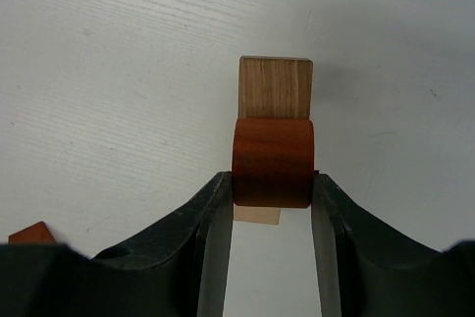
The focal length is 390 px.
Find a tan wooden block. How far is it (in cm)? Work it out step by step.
Location: (276, 86)
Edge pixels: (238, 87), (311, 88)
Span in pixels = sqrt((311 - 238)^2 + (88 - 87)^2) = 73 px
Physical span: about 3.0 cm
Depth = focal length * physical span / span in pixels = 390 * 3.0 / 73 = 16.0 cm
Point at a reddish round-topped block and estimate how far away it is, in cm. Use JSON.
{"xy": [273, 160], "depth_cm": 14.4}
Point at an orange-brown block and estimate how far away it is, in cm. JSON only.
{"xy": [31, 235], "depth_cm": 27.6}
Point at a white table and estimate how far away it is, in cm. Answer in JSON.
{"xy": [108, 40], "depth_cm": 24.9}
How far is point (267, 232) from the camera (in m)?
0.288
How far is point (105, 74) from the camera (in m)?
0.255
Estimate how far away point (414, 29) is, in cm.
25.6
